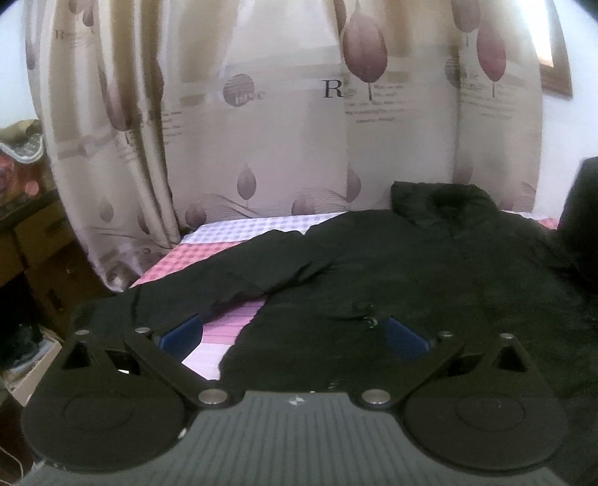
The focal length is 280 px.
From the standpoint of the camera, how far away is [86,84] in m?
0.51

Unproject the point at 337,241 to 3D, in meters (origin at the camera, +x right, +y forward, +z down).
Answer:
(0.065, 0.461, -0.017)

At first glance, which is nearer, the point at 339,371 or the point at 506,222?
the point at 339,371

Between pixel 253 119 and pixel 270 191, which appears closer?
pixel 253 119

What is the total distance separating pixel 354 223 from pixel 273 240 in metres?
0.15

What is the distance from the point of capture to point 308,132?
561mm

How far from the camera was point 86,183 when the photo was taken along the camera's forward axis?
0.67 metres

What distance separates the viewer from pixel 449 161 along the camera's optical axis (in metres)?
0.51

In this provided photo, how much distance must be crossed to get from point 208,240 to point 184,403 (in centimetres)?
57.3

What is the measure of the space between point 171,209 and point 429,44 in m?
0.69

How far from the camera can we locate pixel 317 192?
62.4cm

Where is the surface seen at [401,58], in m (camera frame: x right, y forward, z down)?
(0.197, 0.410, -0.363)

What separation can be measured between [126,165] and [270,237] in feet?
1.38

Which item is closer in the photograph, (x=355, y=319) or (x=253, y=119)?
(x=355, y=319)

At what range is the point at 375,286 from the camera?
35.0 cm

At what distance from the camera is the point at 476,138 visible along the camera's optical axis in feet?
1.51

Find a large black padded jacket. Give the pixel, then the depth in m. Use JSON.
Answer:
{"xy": [392, 269], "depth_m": 0.375}

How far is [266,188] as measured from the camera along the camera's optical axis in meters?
0.65
